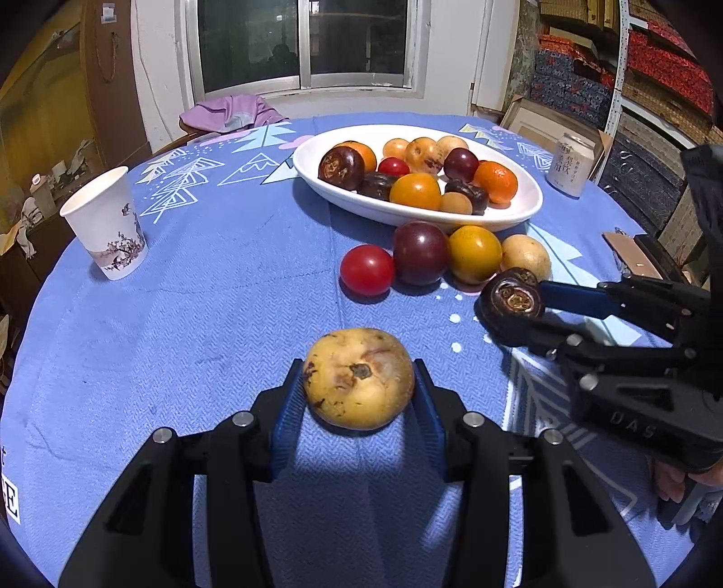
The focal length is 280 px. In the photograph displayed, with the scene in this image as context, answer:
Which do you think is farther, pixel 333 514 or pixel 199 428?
pixel 199 428

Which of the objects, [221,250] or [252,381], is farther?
[221,250]

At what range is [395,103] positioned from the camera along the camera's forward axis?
1.13 metres

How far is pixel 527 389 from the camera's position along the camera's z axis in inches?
5.02

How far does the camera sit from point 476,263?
157 millimetres

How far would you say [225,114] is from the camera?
0.77 meters

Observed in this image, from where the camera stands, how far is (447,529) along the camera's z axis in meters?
0.08

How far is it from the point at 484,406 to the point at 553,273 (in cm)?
14.3

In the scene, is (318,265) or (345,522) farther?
(318,265)

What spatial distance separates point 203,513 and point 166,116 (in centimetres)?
145.7

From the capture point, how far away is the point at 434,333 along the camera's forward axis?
0.501 feet

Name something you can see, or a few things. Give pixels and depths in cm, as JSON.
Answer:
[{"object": "blemished yellow fruit", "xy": [358, 378], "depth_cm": 9.8}, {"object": "blue tablecloth", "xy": [217, 290], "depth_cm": 17.2}]

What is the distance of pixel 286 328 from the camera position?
0.15 metres

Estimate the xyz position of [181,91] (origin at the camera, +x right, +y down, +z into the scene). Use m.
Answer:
(-0.787, -0.928, 0.797)

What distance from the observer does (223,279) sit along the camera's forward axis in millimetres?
179

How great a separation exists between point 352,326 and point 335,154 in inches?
5.40

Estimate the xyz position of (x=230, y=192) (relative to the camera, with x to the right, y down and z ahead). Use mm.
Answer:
(-139, -115, 268)

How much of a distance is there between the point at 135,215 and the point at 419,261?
234 mm
